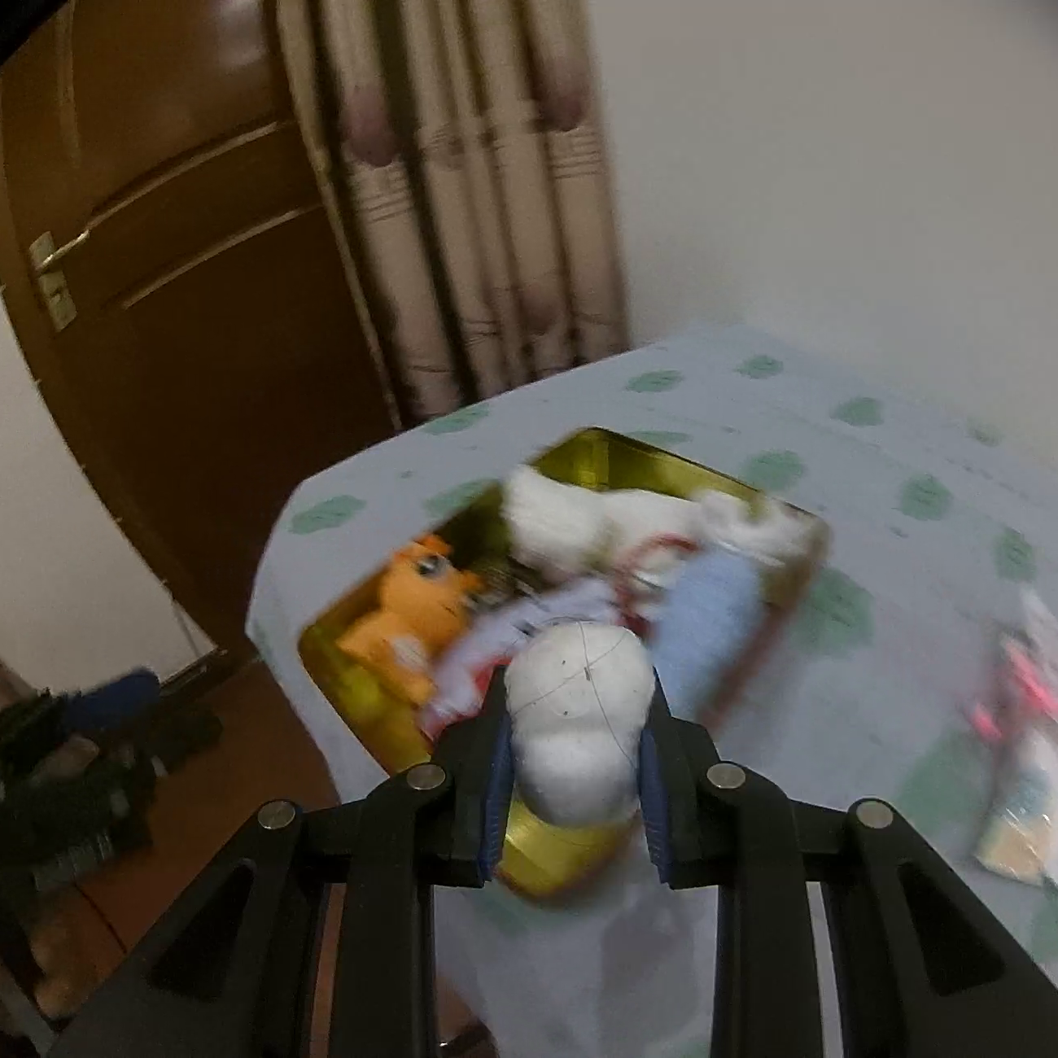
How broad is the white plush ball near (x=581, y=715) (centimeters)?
2.7 cm
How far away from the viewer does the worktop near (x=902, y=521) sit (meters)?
0.345 m
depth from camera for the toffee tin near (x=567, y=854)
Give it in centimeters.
19.8 cm
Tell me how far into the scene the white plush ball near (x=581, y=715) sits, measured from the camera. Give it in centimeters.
9.6 cm
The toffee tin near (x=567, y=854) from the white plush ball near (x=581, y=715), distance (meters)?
0.146 m
